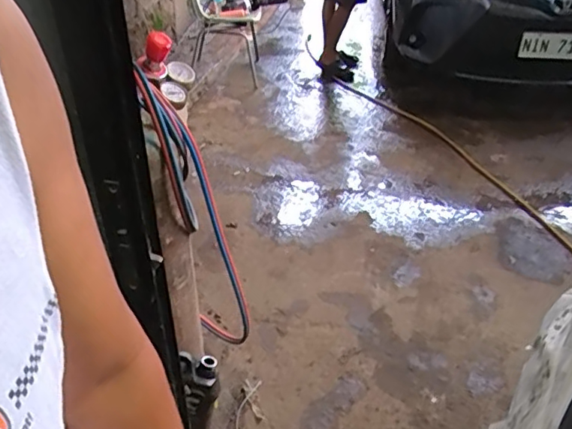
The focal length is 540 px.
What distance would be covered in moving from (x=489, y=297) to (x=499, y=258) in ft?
0.966

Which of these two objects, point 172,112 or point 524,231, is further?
point 524,231

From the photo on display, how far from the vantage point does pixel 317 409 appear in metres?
1.688

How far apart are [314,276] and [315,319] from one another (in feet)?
0.697

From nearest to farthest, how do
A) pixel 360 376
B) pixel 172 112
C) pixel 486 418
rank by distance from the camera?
pixel 172 112, pixel 486 418, pixel 360 376

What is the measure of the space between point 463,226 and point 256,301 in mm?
990

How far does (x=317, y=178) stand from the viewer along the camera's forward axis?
2668 millimetres

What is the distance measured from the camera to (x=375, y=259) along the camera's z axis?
2.221 m

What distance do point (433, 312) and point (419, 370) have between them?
379mm

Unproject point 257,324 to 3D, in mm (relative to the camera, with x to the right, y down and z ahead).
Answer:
(-101, 393, 1933)

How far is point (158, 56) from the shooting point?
1.228 m

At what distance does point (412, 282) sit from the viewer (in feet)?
7.044

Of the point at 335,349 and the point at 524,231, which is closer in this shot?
the point at 335,349

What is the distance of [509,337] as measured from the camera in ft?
6.227

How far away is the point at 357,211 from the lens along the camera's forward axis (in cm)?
245.9

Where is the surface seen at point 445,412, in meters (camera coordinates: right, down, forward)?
(0.491, 0.608, 1.664)

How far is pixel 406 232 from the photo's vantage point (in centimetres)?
234.4

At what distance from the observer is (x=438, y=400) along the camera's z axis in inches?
66.65

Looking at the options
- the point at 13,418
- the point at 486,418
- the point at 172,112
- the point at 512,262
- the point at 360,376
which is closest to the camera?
the point at 13,418

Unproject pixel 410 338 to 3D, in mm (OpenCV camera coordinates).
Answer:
(433, 430, 1874)

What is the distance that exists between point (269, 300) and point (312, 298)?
0.164 m

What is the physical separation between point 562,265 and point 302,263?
106.7cm

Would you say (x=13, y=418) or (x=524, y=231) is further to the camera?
(x=524, y=231)
